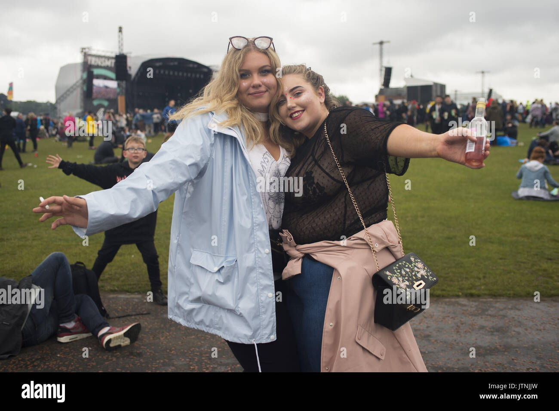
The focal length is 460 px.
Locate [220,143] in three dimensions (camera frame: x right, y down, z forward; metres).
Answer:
(-0.28, -0.29, 2.18)

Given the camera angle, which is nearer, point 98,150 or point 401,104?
point 98,150

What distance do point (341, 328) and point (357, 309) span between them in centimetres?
12

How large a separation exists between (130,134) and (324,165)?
21392mm

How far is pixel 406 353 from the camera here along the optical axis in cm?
224

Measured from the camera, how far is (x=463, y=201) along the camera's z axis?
1016cm

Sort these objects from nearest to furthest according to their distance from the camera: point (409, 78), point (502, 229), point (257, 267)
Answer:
point (257, 267), point (502, 229), point (409, 78)

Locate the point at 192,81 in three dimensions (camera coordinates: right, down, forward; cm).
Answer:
(-813, -1166, 4322)

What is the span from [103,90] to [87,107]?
2415 millimetres

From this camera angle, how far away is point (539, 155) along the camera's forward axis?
10500 mm

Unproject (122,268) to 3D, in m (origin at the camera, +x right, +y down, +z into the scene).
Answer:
(-2.13, 0.85, 6.24)

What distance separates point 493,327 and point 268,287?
310 cm

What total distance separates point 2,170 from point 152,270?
13323 millimetres

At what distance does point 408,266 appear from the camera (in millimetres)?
2246

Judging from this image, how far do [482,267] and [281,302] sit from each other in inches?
175

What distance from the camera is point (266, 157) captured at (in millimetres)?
2416

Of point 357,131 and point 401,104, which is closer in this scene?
point 357,131

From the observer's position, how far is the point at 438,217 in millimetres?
8734

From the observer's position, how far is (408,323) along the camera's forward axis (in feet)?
7.55

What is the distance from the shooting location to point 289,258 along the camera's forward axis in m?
2.40

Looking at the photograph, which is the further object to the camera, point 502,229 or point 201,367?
point 502,229

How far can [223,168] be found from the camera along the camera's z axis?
2.17 m

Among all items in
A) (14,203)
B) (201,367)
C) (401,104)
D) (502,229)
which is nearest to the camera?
(201,367)
